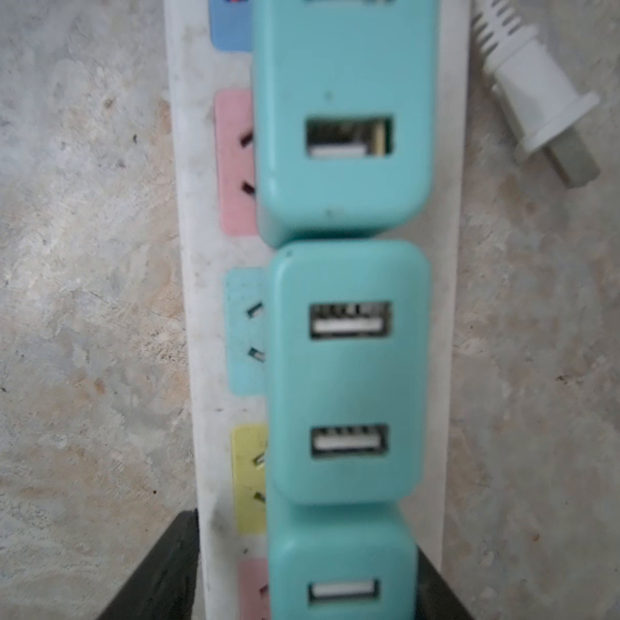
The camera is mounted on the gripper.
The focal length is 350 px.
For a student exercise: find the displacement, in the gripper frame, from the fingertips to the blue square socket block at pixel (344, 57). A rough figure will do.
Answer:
Relative to the jaws and in their own frame, the blue square socket block at pixel (344, 57) is 1 cm to the right, 10 cm up and 0 cm forward.
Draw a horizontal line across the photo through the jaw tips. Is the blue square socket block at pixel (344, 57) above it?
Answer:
Yes.
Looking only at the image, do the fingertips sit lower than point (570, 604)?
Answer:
No.
